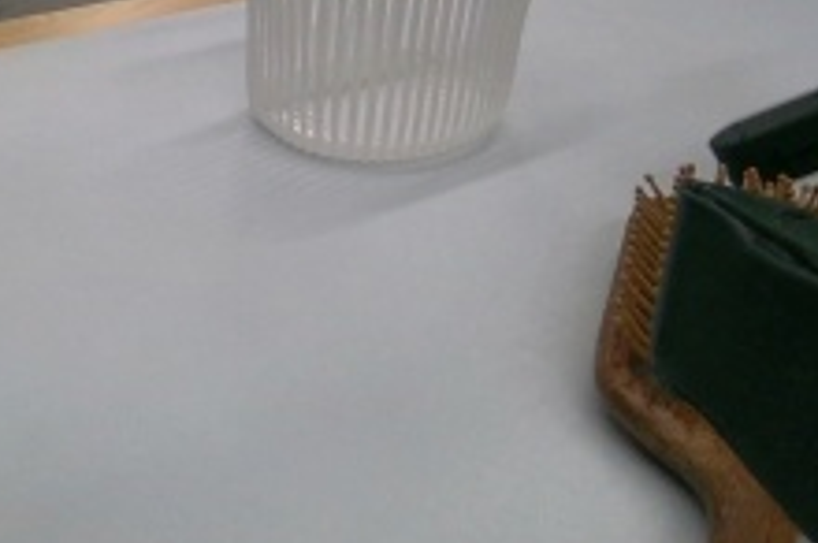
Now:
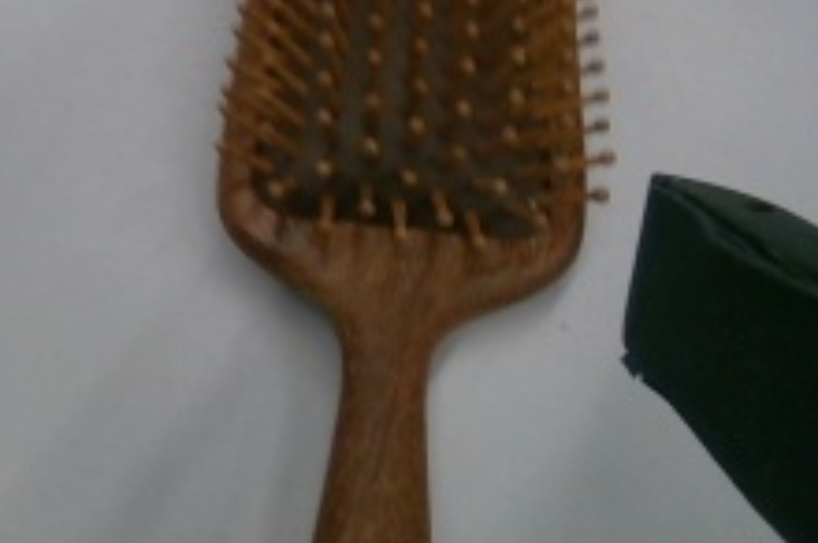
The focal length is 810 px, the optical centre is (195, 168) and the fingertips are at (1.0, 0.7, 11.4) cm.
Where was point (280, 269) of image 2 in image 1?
[642, 431]
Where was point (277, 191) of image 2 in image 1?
[645, 371]
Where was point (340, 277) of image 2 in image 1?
[706, 441]
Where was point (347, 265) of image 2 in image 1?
[709, 432]
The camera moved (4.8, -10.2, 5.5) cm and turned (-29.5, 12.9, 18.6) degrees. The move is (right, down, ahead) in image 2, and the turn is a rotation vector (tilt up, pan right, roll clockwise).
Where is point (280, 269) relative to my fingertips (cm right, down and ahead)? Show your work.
In image 1: (642, 431)
Lens distortion: small
Without the rotation = (642, 431) rotated by (29.5, -12.9, -18.6) degrees = (419, -112)
Disparity in y = -112 - 269 = -381 px
Pixels from centre = -112 - 168 = -280 px
Depth = (focal length * move down - pixels from centre * move ahead) / disparity = (810 * (-10.2) - (-280) * 5.5) / (-381) = (-8262 - (-1540)) / (-381) = -6722 / (-381) = 17.6 cm
Right of the camera = (x - centre x) * depth / focal length = (280 - 195) * 17.6 / 810 = 1.8 cm
Down from the camera = (y - centre y) * depth / focal length = (269 - 168) * 17.6 / 810 = 2.2 cm
From the fingertips = (right, down, depth) - fingertips = (1.8, 2.2, 17.6) - (1.0, 0.7, 11.4) = (0.8, 1.5, 6.2) cm
Is that point where the fingertips would close? no
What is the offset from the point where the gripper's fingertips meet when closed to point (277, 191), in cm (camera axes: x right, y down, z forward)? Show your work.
In image 1: (645, 371)
Lens distortion: small
Without the rotation = (645, 371) rotated by (29.5, -12.9, -18.6) degrees = (415, -170)
Disparity in y = -170 - 191 = -361 px
Pixels from centre = -170 - 168 = -338 px
Depth = (focal length * move down - pixels from centre * move ahead) / disparity = (810 * (-10.2) - (-338) * 5.5) / (-361) = (-8262 - (-1859)) / (-361) = -6403 / (-361) = 17.7 cm
Right of the camera = (x - centre x) * depth / focal length = (277 - 195) * 17.7 / 810 = 1.8 cm
Down from the camera = (y - centre y) * depth / focal length = (191 - 168) * 17.7 / 810 = 0.5 cm
From the fingertips = (right, down, depth) - fingertips = (1.8, 0.5, 17.7) - (1.0, 0.7, 11.4) = (0.8, -0.2, 6.3) cm
Is that point where the fingertips would close? no
